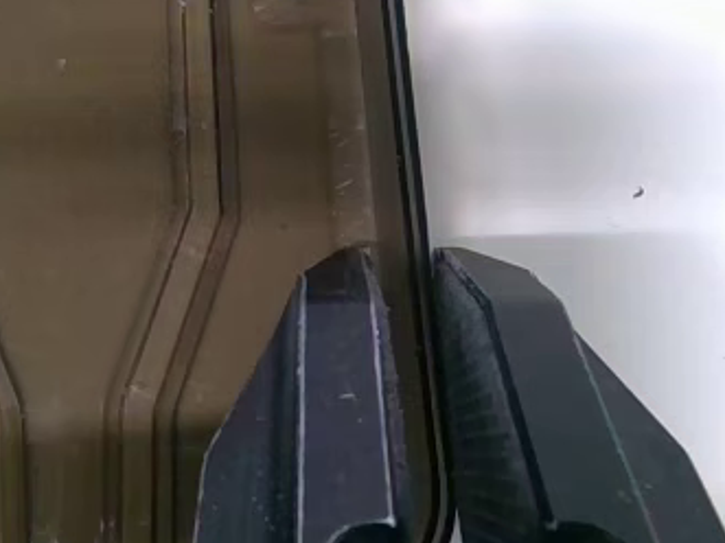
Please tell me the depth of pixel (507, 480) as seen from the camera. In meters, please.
0.066
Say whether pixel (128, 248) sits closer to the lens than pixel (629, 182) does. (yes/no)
yes
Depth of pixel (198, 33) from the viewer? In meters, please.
0.106
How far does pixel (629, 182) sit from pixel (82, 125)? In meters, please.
0.075
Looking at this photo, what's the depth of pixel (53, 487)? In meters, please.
0.091
